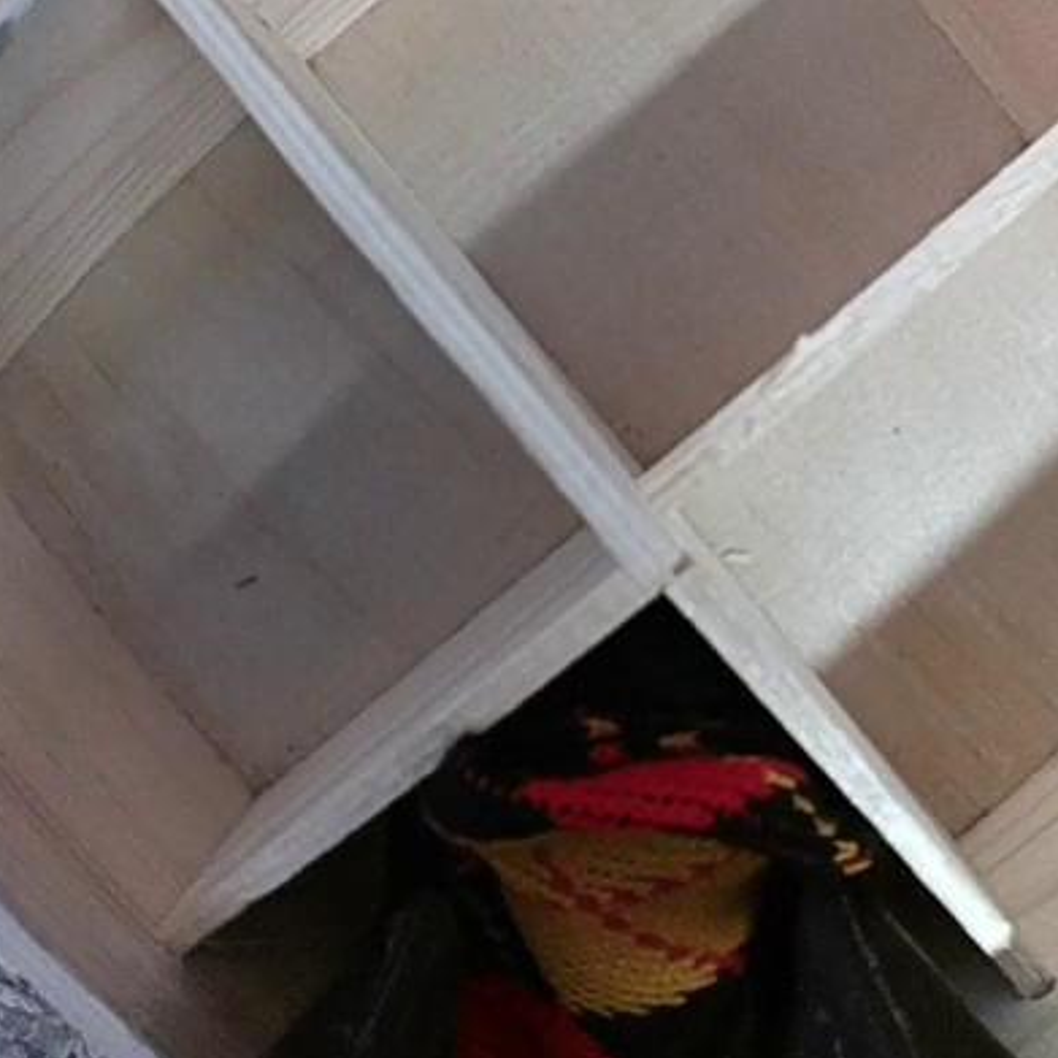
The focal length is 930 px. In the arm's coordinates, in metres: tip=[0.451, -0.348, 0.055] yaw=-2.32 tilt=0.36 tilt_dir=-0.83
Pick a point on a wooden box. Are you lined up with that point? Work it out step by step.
Wooden box: pixel (374, 236)
Spot straight below the gripper: (628, 916)
Gap right in the image ≈ -0.019 m
Gap up in the image ≈ 0.068 m
Image right, in the arm's axes = (cos(yaw), sin(yaw)) = (cos(-2.32), sin(-2.32)) = (-0.681, -0.732)
Image up, in the arm's axes = (-sin(yaw), cos(yaw)) = (0.732, -0.681)
Move = gap right × image right + gap up × image up = -0.019 × (-0.681, -0.732) + 0.068 × (0.732, -0.681) = (0.063, -0.032) m
New position = tip + move = (0.451, -0.348) + (0.063, -0.032) = (0.514, -0.380) m
Distance to move = √(0.063² + (-0.032)²) = 0.071 m
Lined up (within 0.02 m)? 0.071 ≥ 0.02, so no
